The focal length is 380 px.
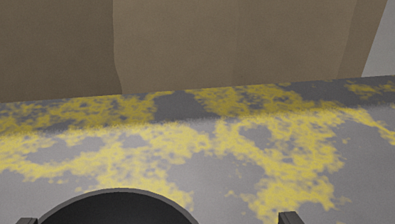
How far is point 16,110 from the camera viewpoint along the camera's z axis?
28.9cm

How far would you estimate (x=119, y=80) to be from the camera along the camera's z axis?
466 mm

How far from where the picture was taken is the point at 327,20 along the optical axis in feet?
1.54

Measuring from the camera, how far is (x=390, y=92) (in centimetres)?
32.7

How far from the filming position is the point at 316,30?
0.47 m

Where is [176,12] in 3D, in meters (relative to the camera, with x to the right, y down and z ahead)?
(-0.024, -0.110, 0.429)

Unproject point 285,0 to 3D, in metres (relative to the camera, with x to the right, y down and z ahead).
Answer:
(0.099, -0.127, 0.444)

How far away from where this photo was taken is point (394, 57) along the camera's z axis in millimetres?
1969

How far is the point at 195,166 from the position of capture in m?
0.25

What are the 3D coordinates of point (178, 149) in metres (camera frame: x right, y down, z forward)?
(-0.013, 0.026, 0.259)

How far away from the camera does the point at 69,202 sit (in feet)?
0.62

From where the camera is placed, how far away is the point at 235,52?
0.47 m
